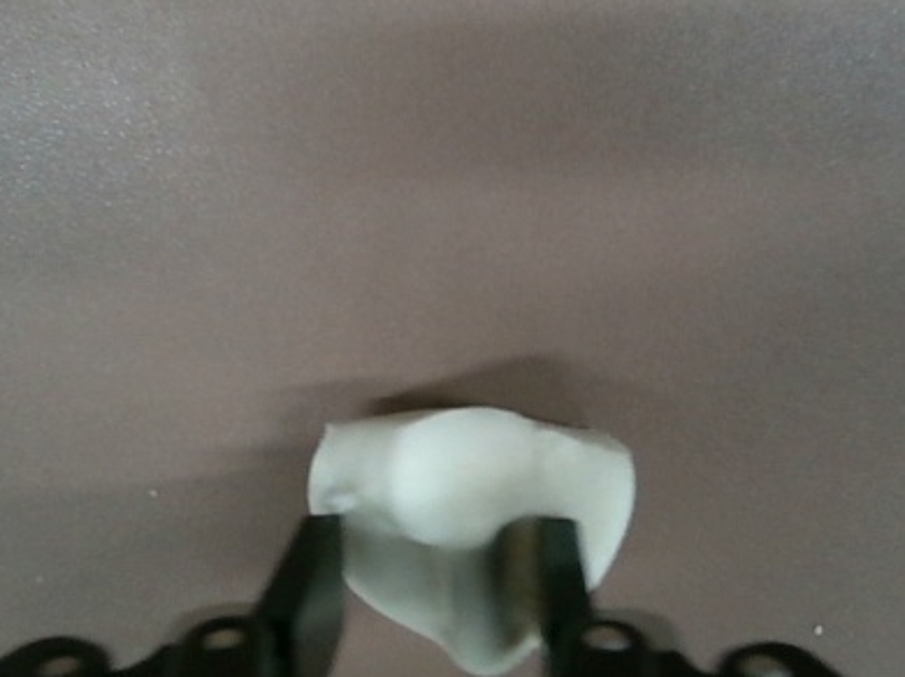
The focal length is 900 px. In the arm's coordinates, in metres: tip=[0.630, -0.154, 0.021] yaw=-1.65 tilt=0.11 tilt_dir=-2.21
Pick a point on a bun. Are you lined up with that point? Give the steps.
Bun: pixel (476, 485)
Where the gripper would land: (435, 602)
Offset right in the picture ~ 0.008 m
Offset up in the picture ~ 0.025 m
Picture right, in the arm's axes = (cos(yaw), sin(yaw)) = (cos(-1.65), sin(-1.65)) = (-0.079, -0.997)
Picture up, in the arm's axes = (-sin(yaw), cos(yaw)) = (0.997, -0.079)
Move = offset right * picture right + offset up * picture up = 0.008 * (-0.079, -0.997) + 0.025 * (0.997, -0.079) = (0.024, -0.010) m
Target = tip + move = (0.630, -0.154) + (0.024, -0.010) = (0.654, -0.164) m
Length of the move = sqrt(0.024**2 + (-0.010)**2) = 0.026 m
Lined up (within 0.02 m)? 0.026 >= 0.02, so no
